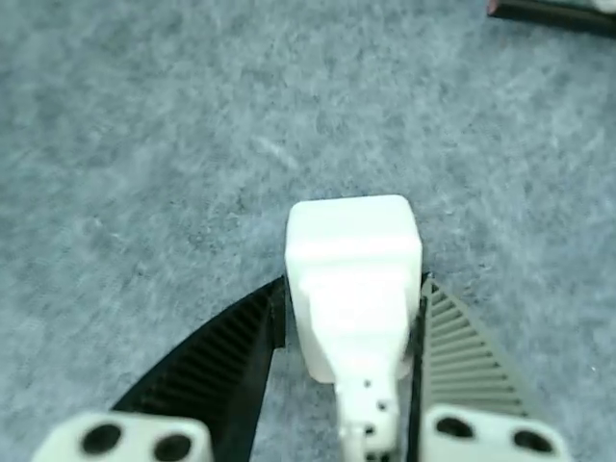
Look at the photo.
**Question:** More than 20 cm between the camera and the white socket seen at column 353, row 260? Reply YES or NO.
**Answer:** NO.

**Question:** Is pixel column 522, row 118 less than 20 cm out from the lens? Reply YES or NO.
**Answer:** YES.

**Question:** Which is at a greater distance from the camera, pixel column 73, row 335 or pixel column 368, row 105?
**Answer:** Pixel column 73, row 335.

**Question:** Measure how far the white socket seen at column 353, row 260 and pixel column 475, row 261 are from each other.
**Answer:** Approx. 4.0 cm.

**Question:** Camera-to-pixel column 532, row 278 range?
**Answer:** Approx. 12.2 cm.

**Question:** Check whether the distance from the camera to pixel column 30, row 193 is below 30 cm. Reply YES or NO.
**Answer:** YES.

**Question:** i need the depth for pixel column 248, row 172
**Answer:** Approx. 10.9 cm.

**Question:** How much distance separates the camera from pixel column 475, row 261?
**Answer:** Approx. 11.9 cm.

